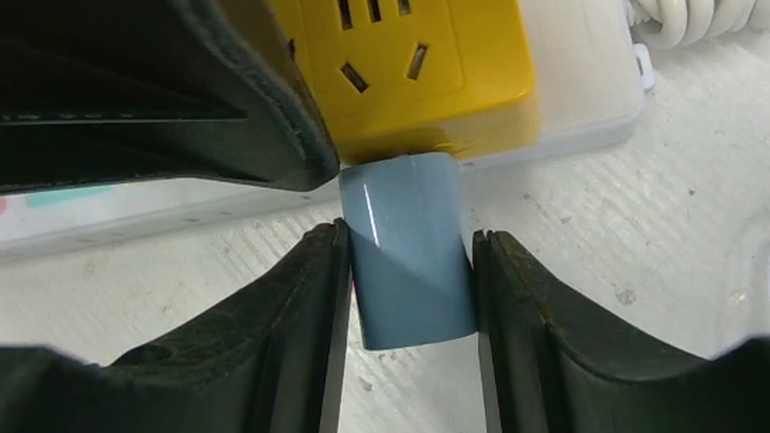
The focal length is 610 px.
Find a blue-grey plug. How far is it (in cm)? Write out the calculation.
Pixel: (404, 253)
Opposite edges: (396, 158), (419, 345)
Span in the image = √((419 − 396)² + (345 − 158)²) = 188 px
Real span ≈ 4.1 cm
Depth = focal length × real span ÷ span in the image = 610 × 4.1 ÷ 188 = 13.3 cm
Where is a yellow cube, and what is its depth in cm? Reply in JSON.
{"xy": [395, 10], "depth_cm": 12.7}
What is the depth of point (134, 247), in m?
0.229
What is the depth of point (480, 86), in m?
0.123
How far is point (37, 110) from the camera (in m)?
0.079
